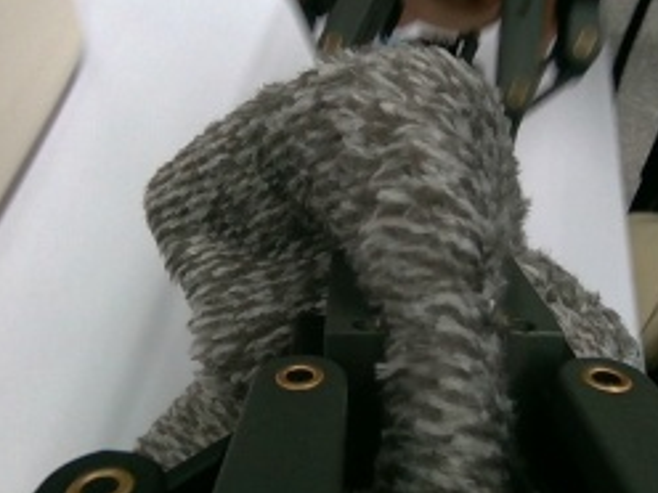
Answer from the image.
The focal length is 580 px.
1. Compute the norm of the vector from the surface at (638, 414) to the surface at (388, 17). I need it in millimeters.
163mm.
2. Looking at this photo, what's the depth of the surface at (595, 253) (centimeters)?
26.6cm.
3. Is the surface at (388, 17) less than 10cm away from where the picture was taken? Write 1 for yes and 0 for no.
0
